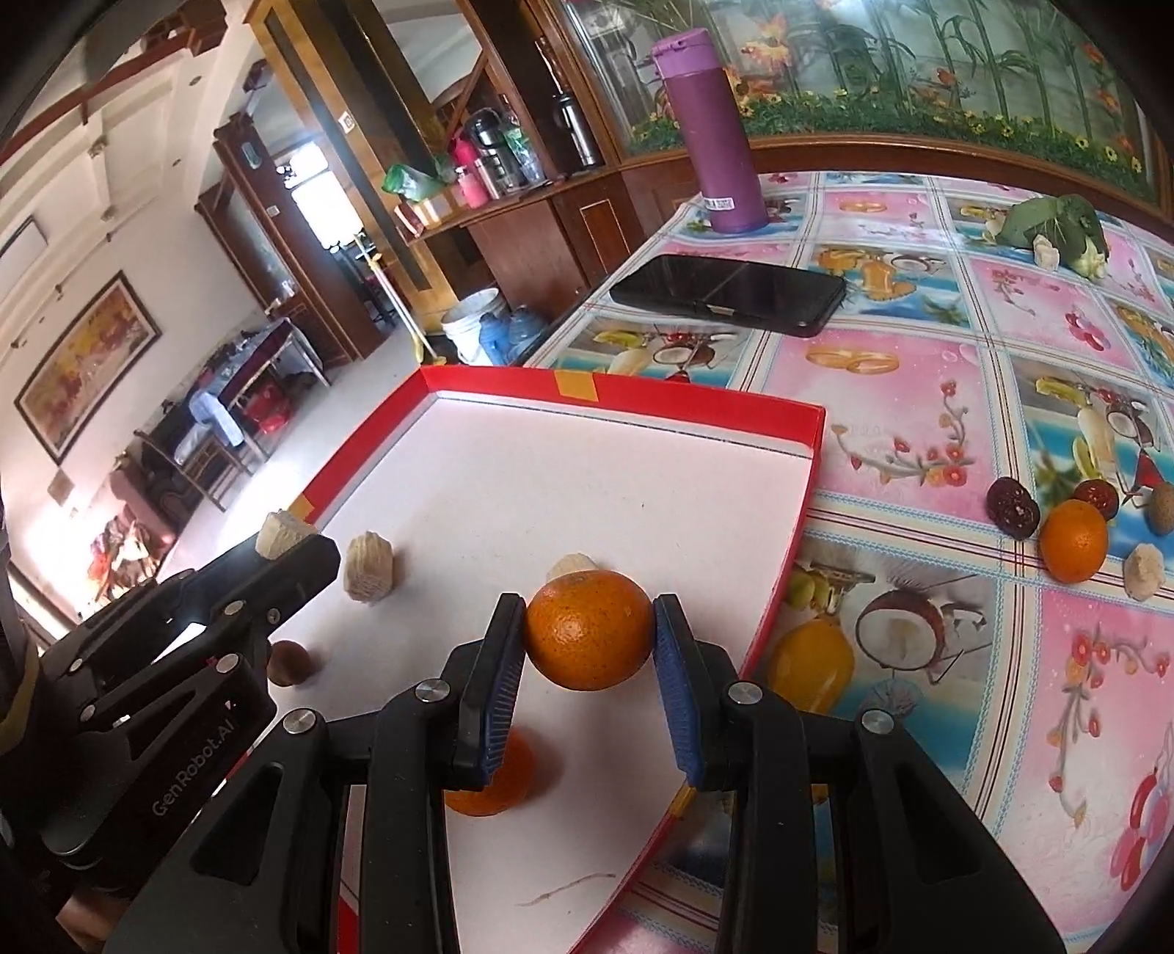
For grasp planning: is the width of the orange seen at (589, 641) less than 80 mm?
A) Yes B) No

A

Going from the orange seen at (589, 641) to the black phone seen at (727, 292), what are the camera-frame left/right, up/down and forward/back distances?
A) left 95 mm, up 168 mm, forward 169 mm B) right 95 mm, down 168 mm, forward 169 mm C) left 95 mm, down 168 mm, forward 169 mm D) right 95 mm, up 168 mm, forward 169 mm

D

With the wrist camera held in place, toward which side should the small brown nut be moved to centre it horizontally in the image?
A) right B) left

A

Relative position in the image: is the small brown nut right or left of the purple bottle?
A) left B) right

A

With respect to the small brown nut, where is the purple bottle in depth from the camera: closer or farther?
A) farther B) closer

A

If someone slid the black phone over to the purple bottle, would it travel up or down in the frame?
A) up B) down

A

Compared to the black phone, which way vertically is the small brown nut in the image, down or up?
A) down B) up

A

